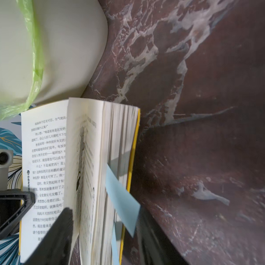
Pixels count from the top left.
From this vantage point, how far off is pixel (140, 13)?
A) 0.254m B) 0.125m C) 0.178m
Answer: C
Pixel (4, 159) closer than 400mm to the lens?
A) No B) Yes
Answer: B
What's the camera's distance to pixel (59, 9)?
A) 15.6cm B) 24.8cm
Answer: A
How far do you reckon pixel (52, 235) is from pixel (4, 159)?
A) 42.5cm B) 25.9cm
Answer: B
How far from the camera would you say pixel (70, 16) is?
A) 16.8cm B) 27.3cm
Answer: A
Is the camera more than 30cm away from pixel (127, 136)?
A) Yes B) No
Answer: B
